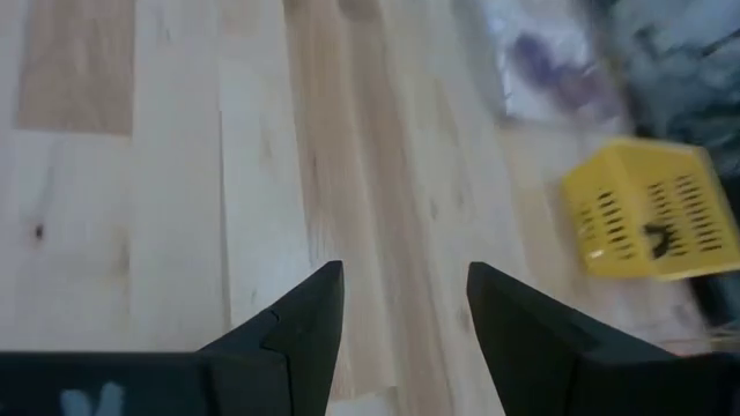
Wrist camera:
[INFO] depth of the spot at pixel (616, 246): 0.29 metres
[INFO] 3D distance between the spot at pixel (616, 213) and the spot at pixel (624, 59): 0.28 metres
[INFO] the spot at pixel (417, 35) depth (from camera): 0.32 metres
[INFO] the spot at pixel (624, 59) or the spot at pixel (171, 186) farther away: the spot at pixel (624, 59)
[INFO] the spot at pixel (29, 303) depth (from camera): 0.15 metres
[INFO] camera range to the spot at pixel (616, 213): 0.29 metres
